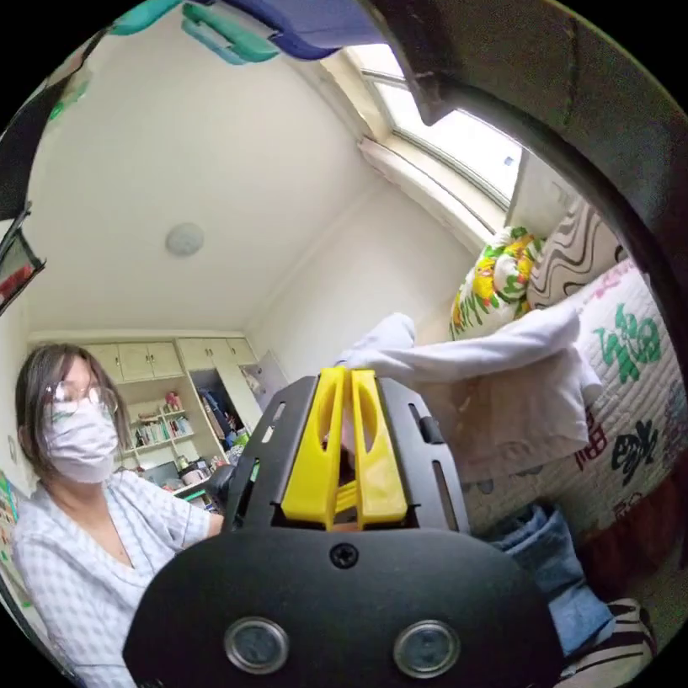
more distant of the spot at pixel (219,242) / the spot at pixel (310,354): spot at pixel (310,354)
the spot at pixel (135,385) camera depth (feet): 8.9
the spot at pixel (486,201) or the spot at pixel (276,336) farther away: spot at pixel (276,336)
the spot at pixel (276,366) distance from lens (feet): 15.2
depth at the spot at pixel (323,178) (feet): 9.7
